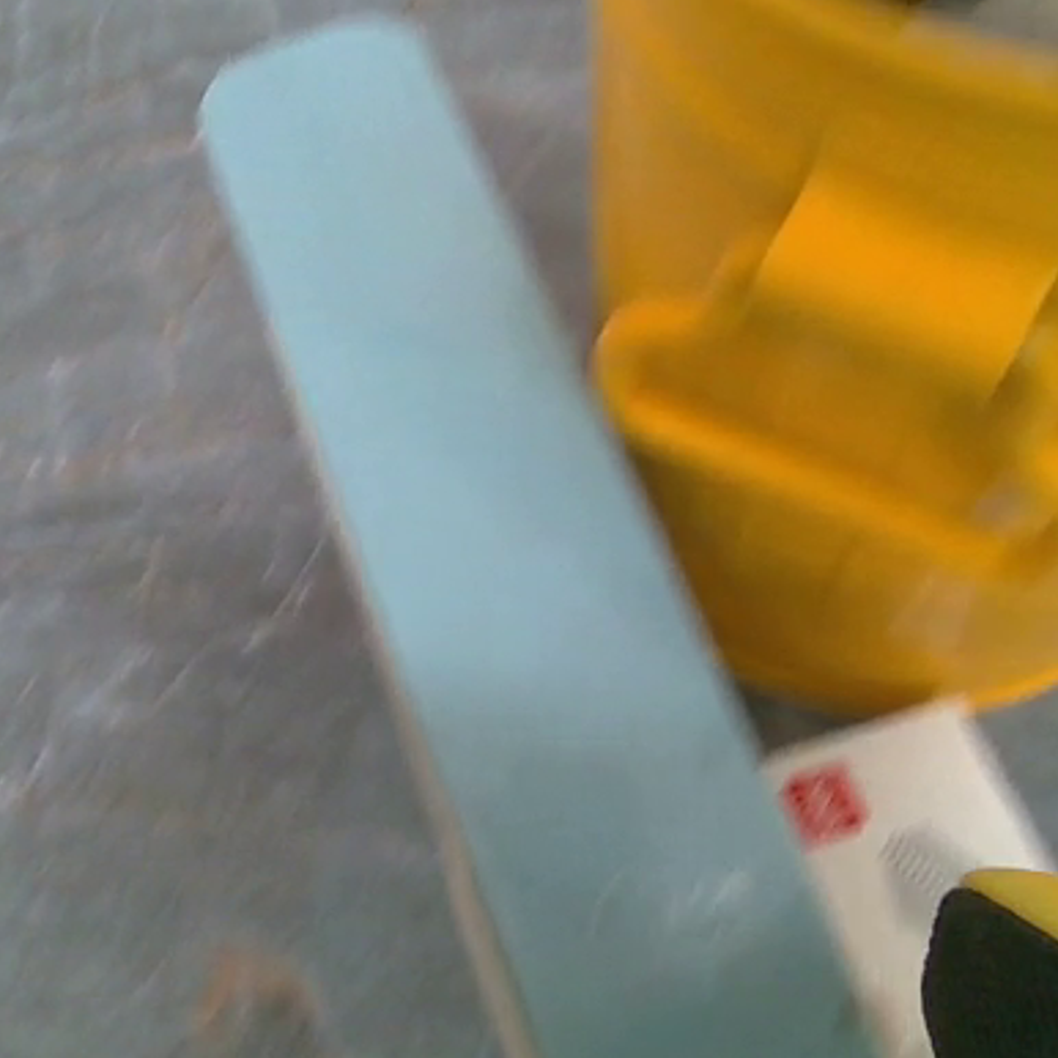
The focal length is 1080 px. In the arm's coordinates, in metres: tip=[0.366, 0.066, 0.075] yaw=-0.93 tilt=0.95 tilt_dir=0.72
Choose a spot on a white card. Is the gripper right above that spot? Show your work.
White card: at (900, 809)
Going straight down, the gripper lands at: (463, 988)
Error right in the image ≈ 0.058 m
Error up in the image ≈ 0.019 m
Image right, in the arm's axes = (cos(yaw), sin(yaw)) = (cos(-0.93), sin(-0.93)) = (0.598, -0.802)
Image up, in the arm's axes = (-sin(yaw), cos(yaw)) = (0.802, 0.598)
Move = error right · image right + error up · image up = 0.058 · (0.598, -0.802) + 0.019 · (0.802, 0.598) = (0.050, -0.035) m
Target = tip + move = (0.366, 0.066) + (0.050, -0.035) = (0.416, 0.031) m
Distance to move = √(0.050² + (-0.035)²) = 0.061 m
Lined up (within 0.02 m)? 0.061 ≥ 0.02, so no
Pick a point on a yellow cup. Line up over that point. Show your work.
Yellow cup: at (900, 385)
Going straight down, the gripper lands at: (463, 988)
Error right in the image ≈ 0.043 m
Error up in the image ≈ 0.036 m
Image right, in the arm's axes = (cos(yaw), sin(yaw)) = (cos(-0.93), sin(-0.93)) = (0.598, -0.802)
Image up, in the arm's axes = (-sin(yaw), cos(yaw)) = (0.802, 0.598)
Move = error right · image right + error up · image up = 0.043 · (0.598, -0.802) + 0.036 · (0.802, 0.598) = (0.055, -0.013) m
Target = tip + move = (0.366, 0.066) + (0.055, -0.013) = (0.421, 0.053) m
Distance to move = √(0.055² + (-0.013)²) = 0.057 m
Lined up before the move (within 0.02 m)? 0.057 ≥ 0.02, so no
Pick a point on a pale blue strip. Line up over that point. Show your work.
Pale blue strip: at (489, 659)
Going straight down, the gripper lands at: (463, 988)
Error right in the image ≈ 0.008 m
Error up in the image ≈ 0.028 m
Image right, in the arm's axes = (cos(yaw), sin(yaw)) = (cos(-0.93), sin(-0.93)) = (0.598, -0.802)
Image up, in the arm's axes = (-sin(yaw), cos(yaw)) = (0.802, 0.598)
Move = error right · image right + error up · image up = 0.008 · (0.598, -0.802) + 0.028 · (0.802, 0.598) = (0.027, 0.010) m
Target = tip + move = (0.366, 0.066) + (0.027, 0.010) = (0.393, 0.076) m
Distance to move = √(0.027² + 0.010²) = 0.029 m
Lined up before the move (within 0.02 m)? 0.029 ≥ 0.02, so no
